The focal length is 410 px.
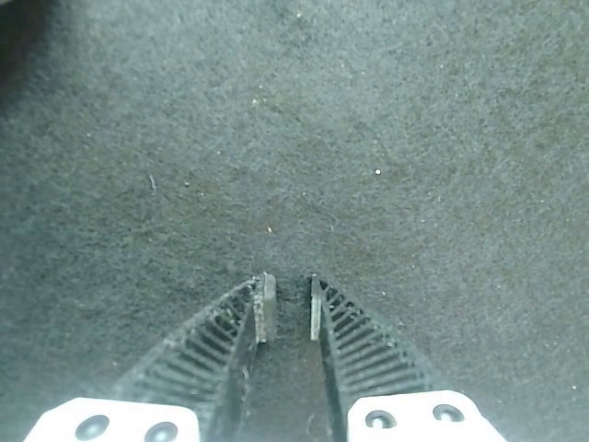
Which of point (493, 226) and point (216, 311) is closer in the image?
point (216, 311)

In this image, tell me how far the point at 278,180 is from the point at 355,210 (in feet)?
0.10

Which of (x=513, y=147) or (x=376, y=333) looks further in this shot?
(x=513, y=147)

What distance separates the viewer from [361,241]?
0.481ft

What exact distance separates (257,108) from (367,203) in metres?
0.05

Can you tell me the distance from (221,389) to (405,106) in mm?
106

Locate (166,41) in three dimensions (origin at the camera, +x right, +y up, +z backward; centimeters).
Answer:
(-4.5, 5.8, -13.4)

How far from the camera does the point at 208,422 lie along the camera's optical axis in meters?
0.08

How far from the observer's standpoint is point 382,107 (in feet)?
0.47

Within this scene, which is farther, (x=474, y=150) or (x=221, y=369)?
(x=474, y=150)

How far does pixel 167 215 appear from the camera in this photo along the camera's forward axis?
13.7cm

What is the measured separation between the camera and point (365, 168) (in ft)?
0.47

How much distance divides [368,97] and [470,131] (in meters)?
0.04

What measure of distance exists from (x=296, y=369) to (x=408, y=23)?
0.12 m

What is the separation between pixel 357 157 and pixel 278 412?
98mm

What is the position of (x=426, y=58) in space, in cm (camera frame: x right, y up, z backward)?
(4.0, 5.4, -13.8)

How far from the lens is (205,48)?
13.6 centimetres

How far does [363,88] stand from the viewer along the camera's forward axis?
5.58 inches

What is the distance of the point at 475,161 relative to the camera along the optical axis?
0.474 feet

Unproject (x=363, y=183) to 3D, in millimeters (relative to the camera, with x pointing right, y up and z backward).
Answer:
(21, 13, -145)

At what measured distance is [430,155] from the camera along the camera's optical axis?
0.478 ft
